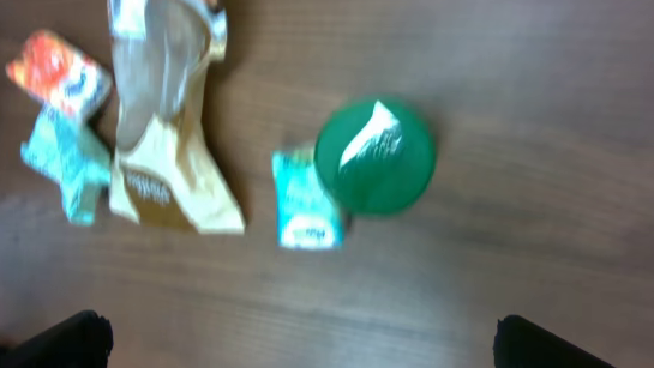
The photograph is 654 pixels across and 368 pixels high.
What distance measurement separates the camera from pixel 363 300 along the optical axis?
317 millimetres

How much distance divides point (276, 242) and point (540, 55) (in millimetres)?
235

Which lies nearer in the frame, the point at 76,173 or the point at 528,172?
the point at 528,172

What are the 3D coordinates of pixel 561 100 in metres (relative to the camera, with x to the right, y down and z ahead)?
(0.150, -0.054, 0.256)

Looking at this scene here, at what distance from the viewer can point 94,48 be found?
34.6 cm

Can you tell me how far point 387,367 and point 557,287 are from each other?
144 millimetres

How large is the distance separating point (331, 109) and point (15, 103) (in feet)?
1.105

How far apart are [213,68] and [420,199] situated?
19.6 cm

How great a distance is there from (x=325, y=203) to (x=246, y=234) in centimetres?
9.4

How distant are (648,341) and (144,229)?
1.340ft

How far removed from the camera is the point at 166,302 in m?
0.375

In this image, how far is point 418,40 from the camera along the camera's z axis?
0.894 ft

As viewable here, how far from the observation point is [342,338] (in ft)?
1.077

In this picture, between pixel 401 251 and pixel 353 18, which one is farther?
pixel 401 251

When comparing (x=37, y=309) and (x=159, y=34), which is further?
(x=37, y=309)

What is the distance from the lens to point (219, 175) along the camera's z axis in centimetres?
29.9

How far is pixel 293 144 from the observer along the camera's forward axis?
31.0 cm

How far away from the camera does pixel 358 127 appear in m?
0.210

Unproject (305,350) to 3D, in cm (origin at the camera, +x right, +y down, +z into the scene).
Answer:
(-2.0, 14.8, 34.1)

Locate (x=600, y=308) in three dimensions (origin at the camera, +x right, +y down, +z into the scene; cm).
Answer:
(18.6, 8.5, 27.0)

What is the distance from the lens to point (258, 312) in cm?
34.7

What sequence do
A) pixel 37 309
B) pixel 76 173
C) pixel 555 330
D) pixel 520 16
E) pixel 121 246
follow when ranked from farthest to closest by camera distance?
pixel 37 309, pixel 121 246, pixel 76 173, pixel 555 330, pixel 520 16

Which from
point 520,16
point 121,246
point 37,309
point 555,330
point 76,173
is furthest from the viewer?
point 37,309
